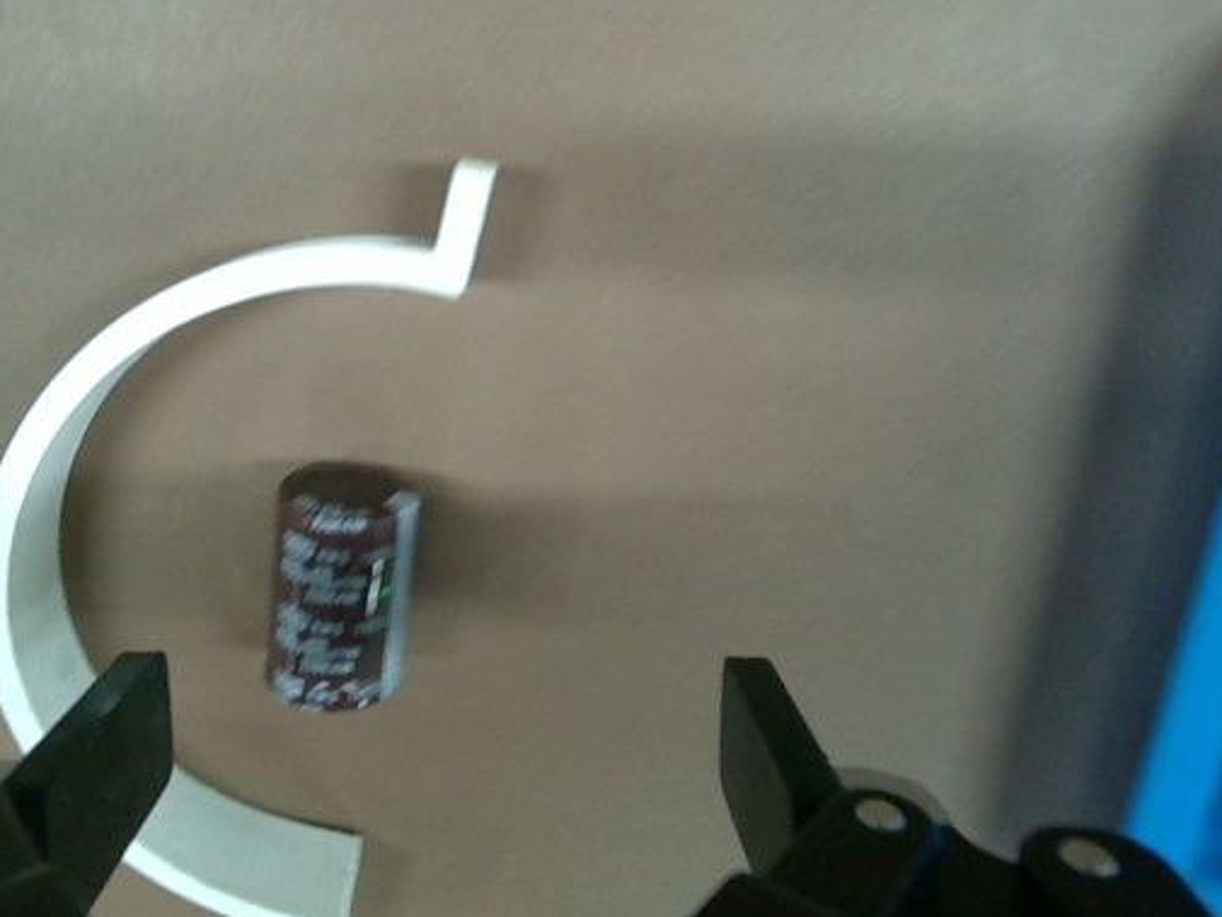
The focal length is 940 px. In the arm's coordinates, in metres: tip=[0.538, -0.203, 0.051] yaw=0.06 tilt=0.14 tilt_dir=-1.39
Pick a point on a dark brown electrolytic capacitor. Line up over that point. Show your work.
Dark brown electrolytic capacitor: at (339, 586)
Spot straight below the gripper: (455, 562)
Gap right in the image ≈ -0.023 m
Gap up in the image ≈ 0.008 m (as if seen from straight overhead; perspective puts the point's pixel below the landing spot)
Image right, in the arm's axes = (cos(yaw), sin(yaw)) = (cos(0.06), sin(0.06)) = (0.998, 0.060)
Image up, in the arm's axes = (-sin(yaw), cos(yaw)) = (-0.060, 0.998)
Move = gap right * image right + gap up * image up = -0.023 * (0.998, 0.060) + 0.008 * (-0.060, 0.998) = (-0.023, 0.007) m
Target = tip + move = (0.538, -0.203) + (-0.023, 0.007) = (0.515, -0.196) m
Distance to move = sqrt((-0.023)^2 + 0.007^2) = 0.024 m
Already lined up (within 0.02 m)? 0.024 >= 0.02, so no
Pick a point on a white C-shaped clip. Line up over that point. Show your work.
White C-shaped clip: at (49, 465)
Spot straight below the gripper: (455, 562)
Gap right in the image ≈ -0.082 m
Gap up in the image ≈ 0.033 m
Image right, in the arm's axes = (cos(yaw), sin(yaw)) = (cos(0.06), sin(0.06)) = (0.998, 0.060)
Image up, in the arm's axes = (-sin(yaw), cos(yaw)) = (-0.060, 0.998)
Move = gap right * image right + gap up * image up = -0.082 * (0.998, 0.060) + 0.033 * (-0.060, 0.998) = (-0.084, 0.028) m
Target = tip + move = (0.538, -0.203) + (-0.084, 0.028) = (0.454, -0.175) m
Distance to move = sqrt((-0.084)^2 + 0.028^2) = 0.089 m
Already lined up (within 0.02 m)? 0.089 >= 0.02, so no
